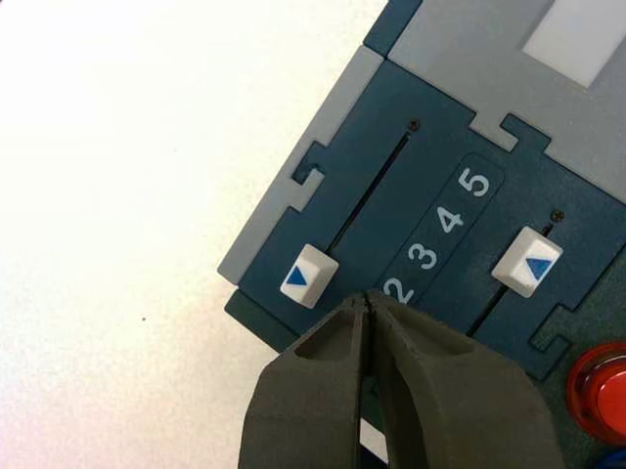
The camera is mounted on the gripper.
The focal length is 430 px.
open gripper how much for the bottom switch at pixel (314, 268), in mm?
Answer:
14 millimeters.
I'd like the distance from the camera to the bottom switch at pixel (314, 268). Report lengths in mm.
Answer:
143 millimeters.
